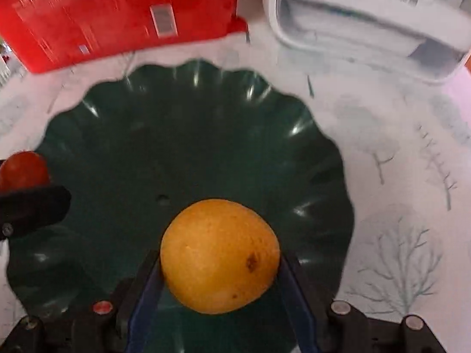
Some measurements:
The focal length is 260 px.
Query: For someone standing behind the camera and facing the same way, is the yellow-orange round fruit located at x=218, y=249 to their left or right of the tomato located at x=24, y=170?
Result: right
Query: If a tape measure were stretched from the tomato located at x=24, y=170 to the yellow-orange round fruit located at x=218, y=249, which way would it unroll in the image, right or left?
Result: right
